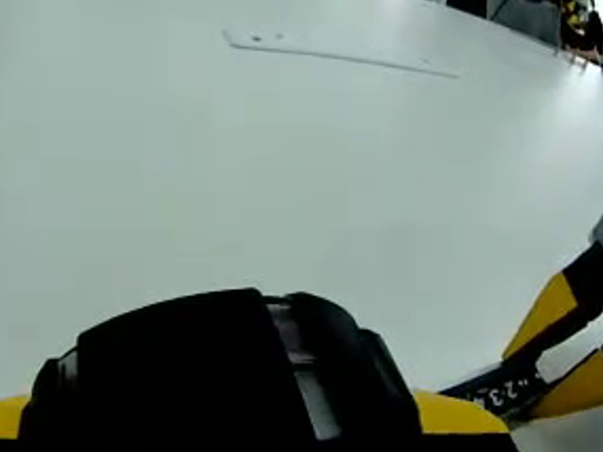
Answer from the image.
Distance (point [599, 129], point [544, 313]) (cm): 63.6
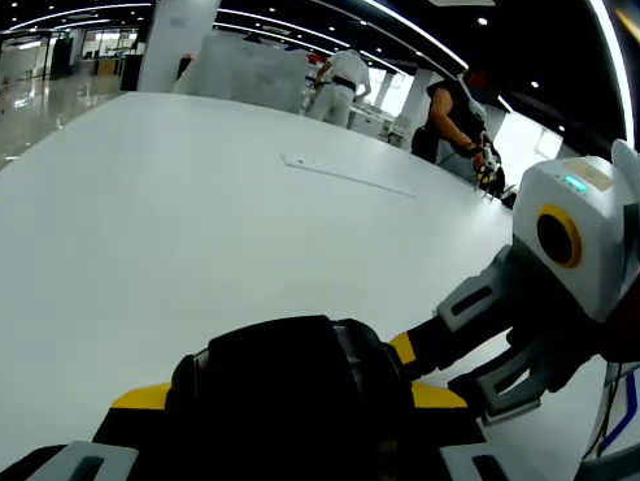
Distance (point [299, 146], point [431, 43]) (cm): 565.8
